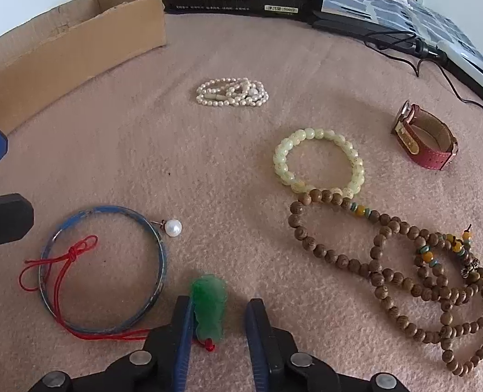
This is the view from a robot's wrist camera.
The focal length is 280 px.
Along the viewing direction, how far away is the pink blanket seen at <167, 151>? Give it in inches. A rough figure will do.
7 inches
What's the distance from my viewpoint to point <279, 39>? Give it in inches. A rough figure will do.
11 inches
The green jade pendant seen at <209, 308> — depth? Give it in inches. A rough figure will do.
4 inches
Who is nearer to the camera, point <83, 199> or point <381, 274>?
point <381, 274>
Give the depth of point <404, 271> relative to the camera. Give it in inches. A rough figure will do.
5 inches
